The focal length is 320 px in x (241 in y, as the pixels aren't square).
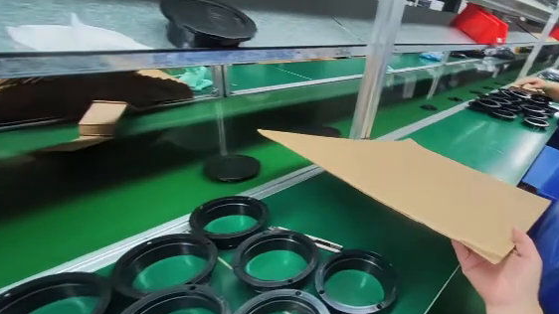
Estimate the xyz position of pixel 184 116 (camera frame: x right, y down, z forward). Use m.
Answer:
(-0.305, -0.190, 1.229)

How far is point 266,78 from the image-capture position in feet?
12.750

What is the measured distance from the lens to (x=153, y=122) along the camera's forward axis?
1121mm

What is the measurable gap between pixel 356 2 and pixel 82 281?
100.0 centimetres

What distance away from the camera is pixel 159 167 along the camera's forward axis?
1.552 m

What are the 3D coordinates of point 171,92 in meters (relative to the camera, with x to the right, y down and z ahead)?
(-0.324, -0.276, 1.145)

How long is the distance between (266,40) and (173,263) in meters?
0.525

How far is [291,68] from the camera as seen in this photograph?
12.991 ft

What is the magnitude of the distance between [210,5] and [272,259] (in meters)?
0.516

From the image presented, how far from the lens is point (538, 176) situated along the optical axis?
89.4cm

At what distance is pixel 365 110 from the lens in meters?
0.756

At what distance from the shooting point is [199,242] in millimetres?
522

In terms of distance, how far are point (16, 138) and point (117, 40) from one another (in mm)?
701

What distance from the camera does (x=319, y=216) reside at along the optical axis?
2.167ft

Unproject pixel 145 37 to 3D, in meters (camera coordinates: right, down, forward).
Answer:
(-0.168, -0.211, 0.482)

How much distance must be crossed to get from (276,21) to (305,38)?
67 millimetres

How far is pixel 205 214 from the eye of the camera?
0.593 meters
